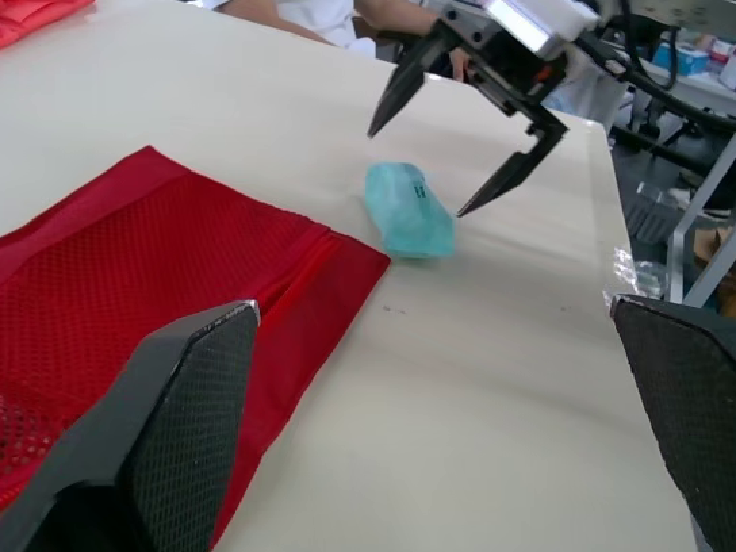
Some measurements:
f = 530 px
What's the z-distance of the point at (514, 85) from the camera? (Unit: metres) The point at (514, 85) sits about 0.298 m away.
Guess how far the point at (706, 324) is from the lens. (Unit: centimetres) The camera is 7.4 cm from the point at (706, 324).
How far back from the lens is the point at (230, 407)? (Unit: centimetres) About 8.8 cm from the camera.
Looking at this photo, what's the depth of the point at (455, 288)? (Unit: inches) It's 12.6 in away.
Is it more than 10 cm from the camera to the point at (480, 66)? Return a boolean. True
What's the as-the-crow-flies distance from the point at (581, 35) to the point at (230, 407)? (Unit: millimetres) 255 mm or so.
